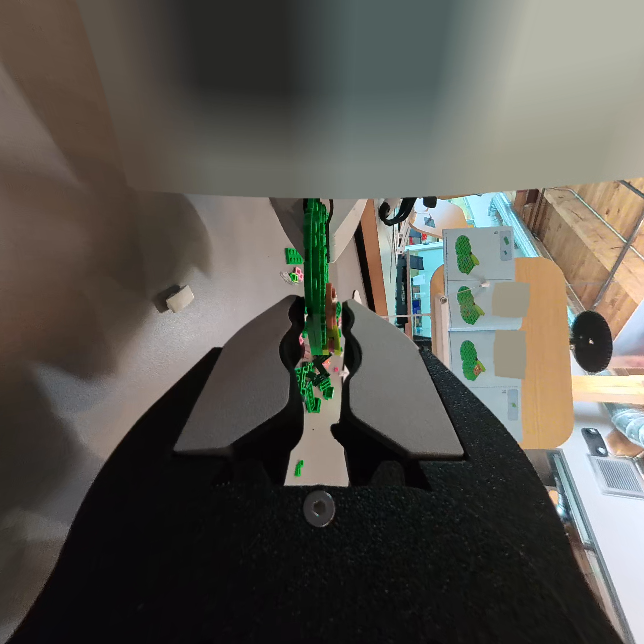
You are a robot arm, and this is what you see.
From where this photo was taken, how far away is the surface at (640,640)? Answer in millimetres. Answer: Somewhere near 2226 millimeters.
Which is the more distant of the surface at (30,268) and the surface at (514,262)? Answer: The surface at (514,262) is further away.
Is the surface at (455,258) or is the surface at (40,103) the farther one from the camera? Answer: The surface at (455,258) is farther.
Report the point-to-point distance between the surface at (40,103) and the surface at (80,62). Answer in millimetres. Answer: I'd say 28 millimeters.
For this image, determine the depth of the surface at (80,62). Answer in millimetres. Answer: I'd say 106 millimeters.
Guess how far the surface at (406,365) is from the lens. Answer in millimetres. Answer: The depth is 87 millimeters.
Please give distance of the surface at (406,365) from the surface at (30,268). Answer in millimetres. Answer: They're about 129 millimeters apart.
